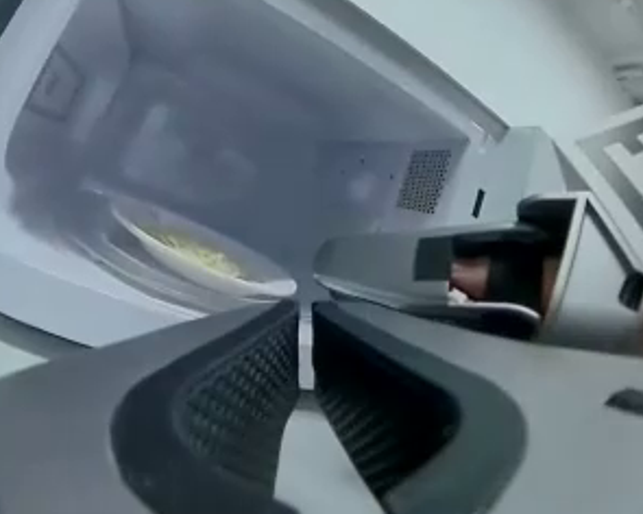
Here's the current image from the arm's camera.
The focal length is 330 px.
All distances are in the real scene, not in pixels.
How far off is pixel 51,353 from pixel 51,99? 202 mm.
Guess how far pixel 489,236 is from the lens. 125 mm.
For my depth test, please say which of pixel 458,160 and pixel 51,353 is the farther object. Pixel 458,160.
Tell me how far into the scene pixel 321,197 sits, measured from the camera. 405 mm.
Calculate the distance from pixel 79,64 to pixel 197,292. 233 mm.
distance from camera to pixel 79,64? 212 mm.
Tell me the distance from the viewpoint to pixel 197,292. 191 mm.
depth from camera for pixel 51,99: 198 mm.
